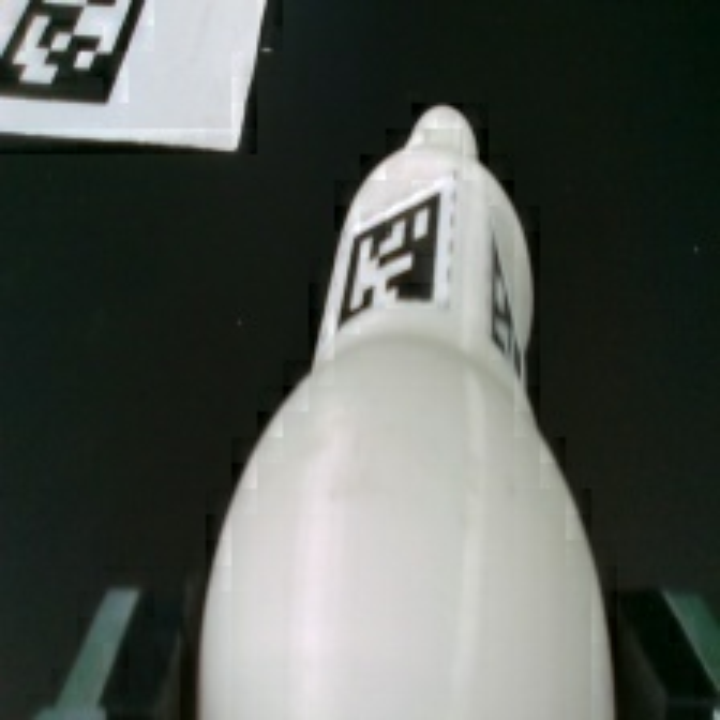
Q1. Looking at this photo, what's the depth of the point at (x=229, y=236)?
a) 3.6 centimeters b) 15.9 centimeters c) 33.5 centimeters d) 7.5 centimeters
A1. b

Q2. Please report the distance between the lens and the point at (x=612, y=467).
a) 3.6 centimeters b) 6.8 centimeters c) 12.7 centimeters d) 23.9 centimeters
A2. c

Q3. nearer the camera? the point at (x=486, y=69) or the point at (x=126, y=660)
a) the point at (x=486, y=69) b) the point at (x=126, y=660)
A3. b

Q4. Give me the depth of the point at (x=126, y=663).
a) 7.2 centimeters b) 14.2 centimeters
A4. a

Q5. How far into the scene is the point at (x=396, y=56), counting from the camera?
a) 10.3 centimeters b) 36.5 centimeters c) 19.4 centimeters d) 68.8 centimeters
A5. c

